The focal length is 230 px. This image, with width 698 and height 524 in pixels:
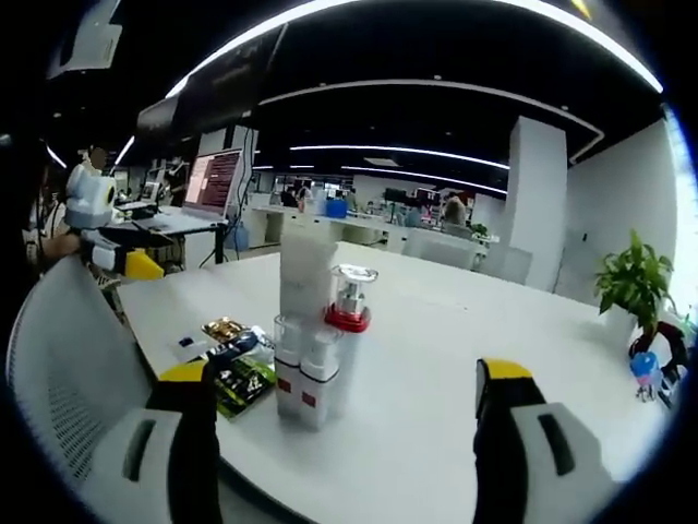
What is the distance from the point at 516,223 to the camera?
2.010 metres

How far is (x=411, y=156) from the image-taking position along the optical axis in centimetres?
456.2

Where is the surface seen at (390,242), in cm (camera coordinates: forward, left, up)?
(253.8, -49.6, 20.6)

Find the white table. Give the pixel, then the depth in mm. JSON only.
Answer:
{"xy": [436, 360], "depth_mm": 331}

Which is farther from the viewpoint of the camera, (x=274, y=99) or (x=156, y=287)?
(x=274, y=99)

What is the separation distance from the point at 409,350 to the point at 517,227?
2.487 metres

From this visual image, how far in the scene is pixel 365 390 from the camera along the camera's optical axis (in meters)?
0.259

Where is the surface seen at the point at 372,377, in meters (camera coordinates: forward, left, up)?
(0.286, -0.035, -0.159)

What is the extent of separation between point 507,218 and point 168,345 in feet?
10.061

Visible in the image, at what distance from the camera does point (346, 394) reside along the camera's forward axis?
20.1 cm

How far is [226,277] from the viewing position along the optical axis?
55.2 cm

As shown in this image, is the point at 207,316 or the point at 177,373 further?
the point at 207,316

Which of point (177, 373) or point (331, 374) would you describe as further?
point (331, 374)

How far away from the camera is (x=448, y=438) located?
0.179 meters

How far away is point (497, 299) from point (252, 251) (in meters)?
3.511

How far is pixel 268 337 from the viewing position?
1.117 ft

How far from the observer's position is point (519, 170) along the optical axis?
6.141ft

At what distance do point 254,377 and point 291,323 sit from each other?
13.2 cm
